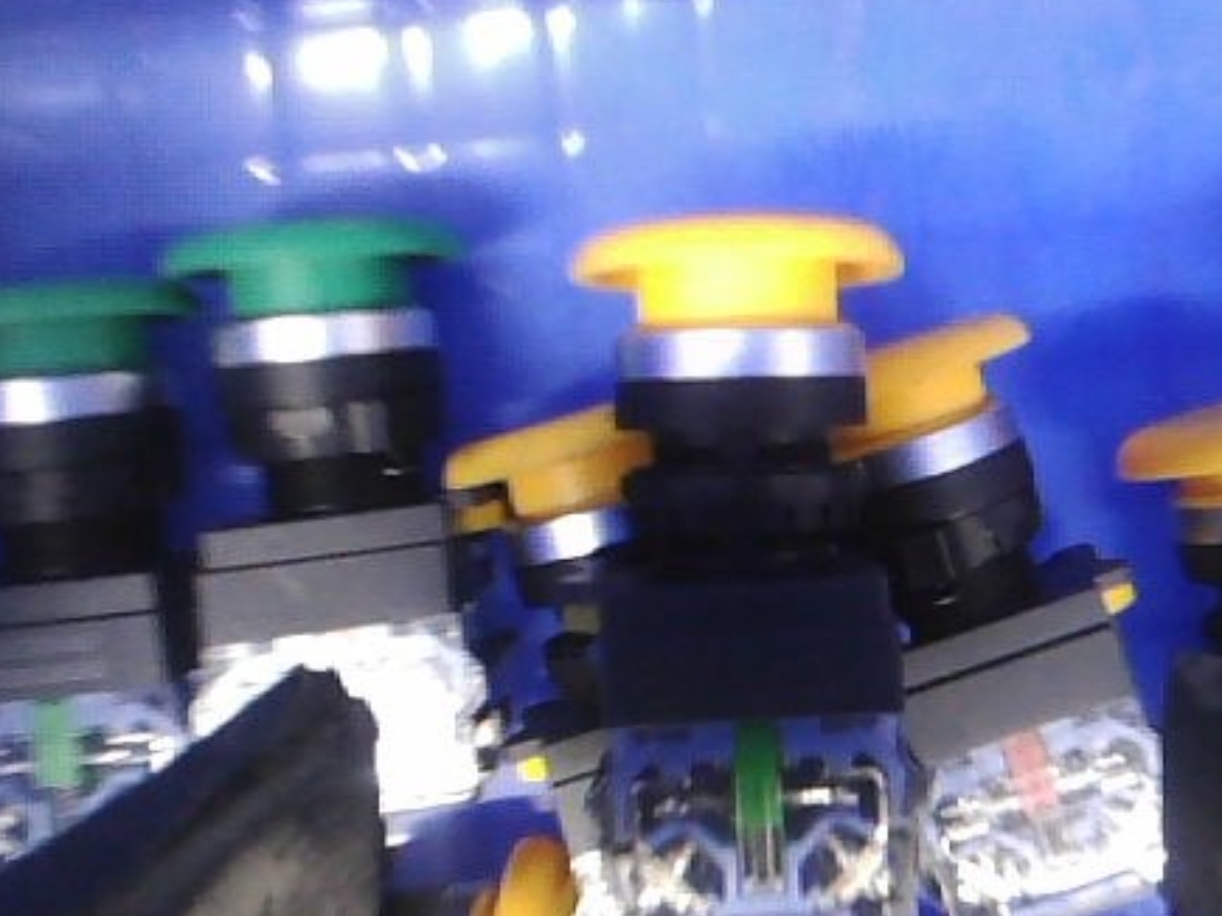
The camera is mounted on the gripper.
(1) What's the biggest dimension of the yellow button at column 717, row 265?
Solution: ~3.6 centimetres.
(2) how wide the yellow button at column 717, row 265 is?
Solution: ~1.1 centimetres.
